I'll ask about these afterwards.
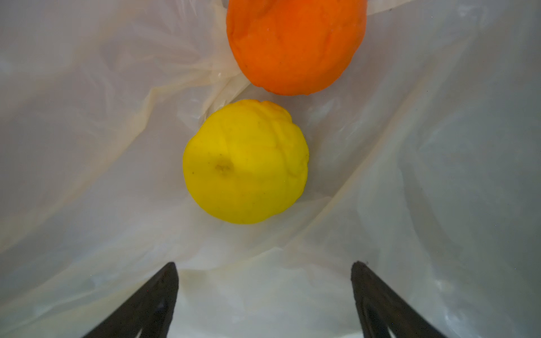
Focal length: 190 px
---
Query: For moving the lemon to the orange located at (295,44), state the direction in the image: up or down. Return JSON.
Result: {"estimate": "up"}
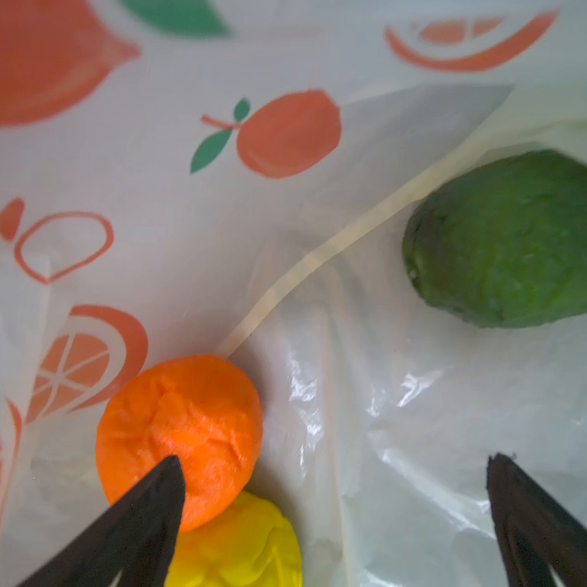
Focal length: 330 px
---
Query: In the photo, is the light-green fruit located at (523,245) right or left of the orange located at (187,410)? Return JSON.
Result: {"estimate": "right"}
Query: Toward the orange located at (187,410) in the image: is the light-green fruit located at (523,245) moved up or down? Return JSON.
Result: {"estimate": "down"}
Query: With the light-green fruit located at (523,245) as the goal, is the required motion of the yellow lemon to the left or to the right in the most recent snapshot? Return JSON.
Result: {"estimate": "right"}
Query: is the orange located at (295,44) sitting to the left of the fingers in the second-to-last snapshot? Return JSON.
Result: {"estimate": false}
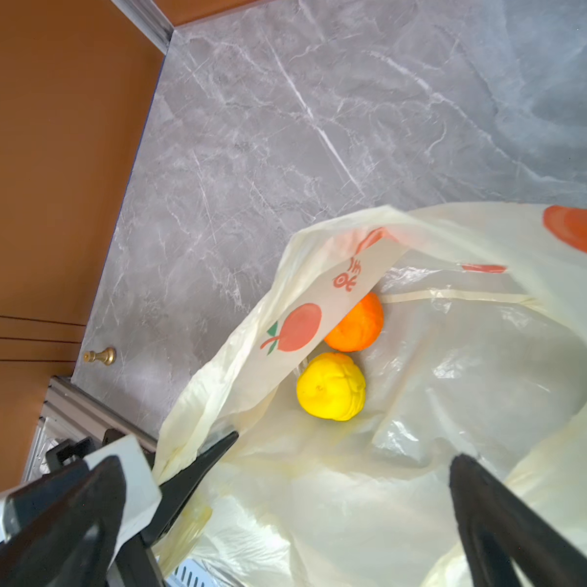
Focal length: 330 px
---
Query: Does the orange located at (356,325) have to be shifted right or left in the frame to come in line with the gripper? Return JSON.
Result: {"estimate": "left"}
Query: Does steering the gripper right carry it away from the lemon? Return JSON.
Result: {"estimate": false}
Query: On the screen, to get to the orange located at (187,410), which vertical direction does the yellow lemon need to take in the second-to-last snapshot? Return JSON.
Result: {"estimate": "up"}
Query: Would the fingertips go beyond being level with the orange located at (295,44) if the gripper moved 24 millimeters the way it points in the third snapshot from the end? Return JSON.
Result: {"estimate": false}
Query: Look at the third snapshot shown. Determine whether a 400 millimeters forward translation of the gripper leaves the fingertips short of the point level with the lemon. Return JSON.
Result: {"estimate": false}
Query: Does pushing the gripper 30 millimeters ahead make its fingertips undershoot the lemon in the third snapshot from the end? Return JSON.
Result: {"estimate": false}
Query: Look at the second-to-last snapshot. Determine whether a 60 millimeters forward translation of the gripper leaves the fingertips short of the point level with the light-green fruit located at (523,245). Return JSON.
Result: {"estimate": false}
